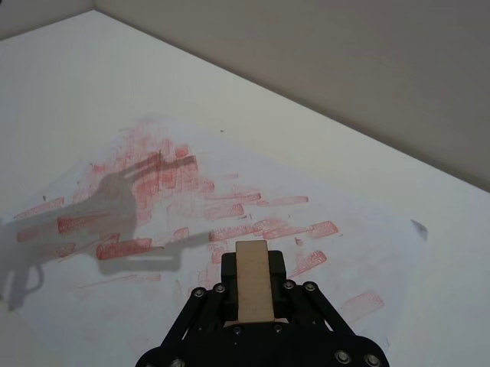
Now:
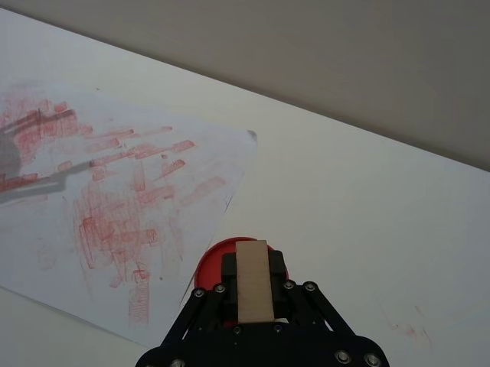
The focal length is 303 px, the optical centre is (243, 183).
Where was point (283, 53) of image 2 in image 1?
[484, 122]
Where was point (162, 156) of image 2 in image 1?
[296, 241]
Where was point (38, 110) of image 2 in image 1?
[159, 152]
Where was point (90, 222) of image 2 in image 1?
hidden
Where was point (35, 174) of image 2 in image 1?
[149, 240]
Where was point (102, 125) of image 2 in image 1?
[225, 183]
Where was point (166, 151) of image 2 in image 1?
[301, 233]
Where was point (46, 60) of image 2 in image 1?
[172, 90]
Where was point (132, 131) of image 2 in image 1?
[259, 195]
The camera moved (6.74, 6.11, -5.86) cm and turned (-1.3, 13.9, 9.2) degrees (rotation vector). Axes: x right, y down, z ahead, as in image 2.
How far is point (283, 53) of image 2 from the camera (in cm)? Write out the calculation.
Match in image 1: (484, 122)
Lens distortion: small
With the camera's turn undone = (484, 122) rotated by (1.3, -13.9, -9.2) degrees = (372, 96)
Parallax in x = 372 - 283 = 89 px
Pixels from centre = 372 - 243 = 129 px
Depth = (focal length * move right - pixels from centre * move ahead) / parallax = (303 * 6.74 - 129 * (-5.86)) / 89 = (2042.22 - (-755.94)) / 89 = 2798.16 / 89 = 31.4 cm
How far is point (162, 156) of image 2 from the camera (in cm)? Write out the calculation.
Match in image 1: (296, 241)
Lens distortion: small
With the camera's turn undone = (296, 241) rotated by (1.3, -13.9, -9.2) degrees = (230, 230)
Parallax in y = 230 - 156 = 74 px
Pixels from centre = 230 - 183 = 47 px
Depth = (focal length * move down - pixels from centre * move ahead) / parallax = (303 * 6.11 - 47 * (-5.86)) / 74 = (1851.33 - (-275.42)) / 74 = 2126.75 / 74 = 28.7 cm
